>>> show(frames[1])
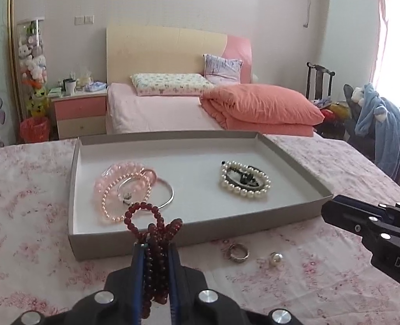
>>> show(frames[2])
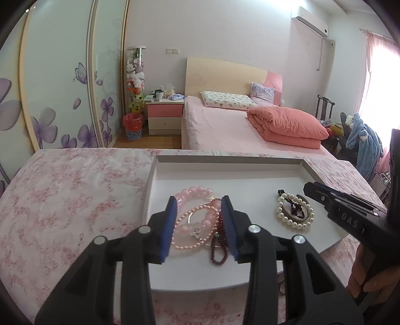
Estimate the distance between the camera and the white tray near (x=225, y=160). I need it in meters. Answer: About 0.28 meters
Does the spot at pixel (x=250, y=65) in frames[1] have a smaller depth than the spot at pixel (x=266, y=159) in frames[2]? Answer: Nope
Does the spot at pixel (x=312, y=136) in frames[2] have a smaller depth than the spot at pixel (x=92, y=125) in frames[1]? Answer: Yep
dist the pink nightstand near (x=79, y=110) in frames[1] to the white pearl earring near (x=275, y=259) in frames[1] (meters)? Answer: About 1.95 meters
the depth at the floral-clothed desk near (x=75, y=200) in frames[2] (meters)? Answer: About 0.19 meters
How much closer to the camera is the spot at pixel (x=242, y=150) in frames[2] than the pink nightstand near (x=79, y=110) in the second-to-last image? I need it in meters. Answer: 0.78 meters
